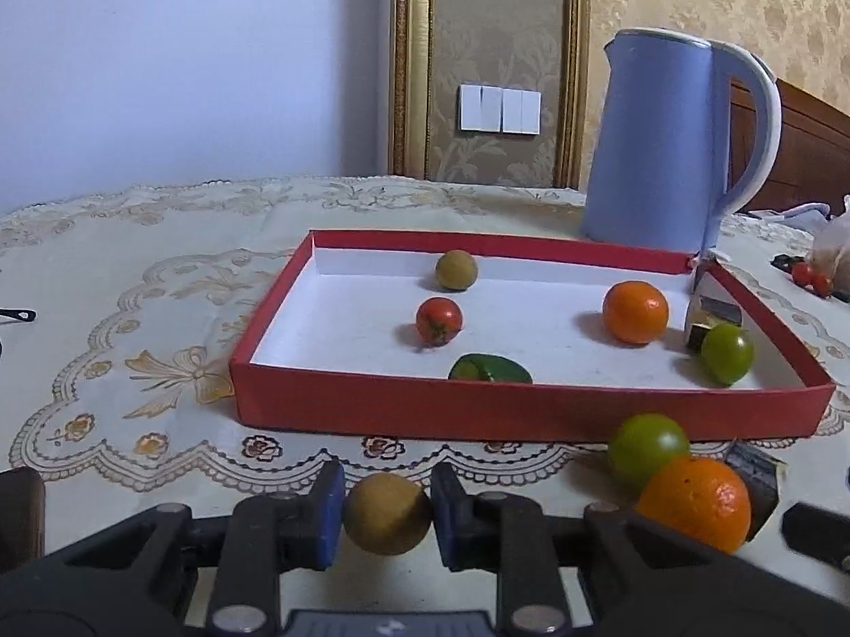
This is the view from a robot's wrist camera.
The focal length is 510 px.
Question: If the robot grabbed the small tan round fruit at (386,513) when it meant to grab the green tomato at (647,450), did it err to the right or left?
Answer: left

Question: If the red tomato at (439,320) tows the blue kettle behind it, which way is the pair heading in the image, right or left?
Answer: left

Question: Would the blue kettle need a longer hook than the green tomato at (647,450) to pull it in to the camera?
Answer: yes

Question: Sorting detections by x ascending, would the blue kettle come before or after an object sitting exactly at the image centre?
Answer: after

Question: In OpenGL-style texture coordinates with v = 0 at the bottom of the image, which has the smaller v, the blue kettle or the red tomato at (439,320)?
Answer: the red tomato

Question: If you read the image row by row starting at the top edge, which of the blue kettle or the red tomato at (439,320) comes up first?
Answer: the blue kettle

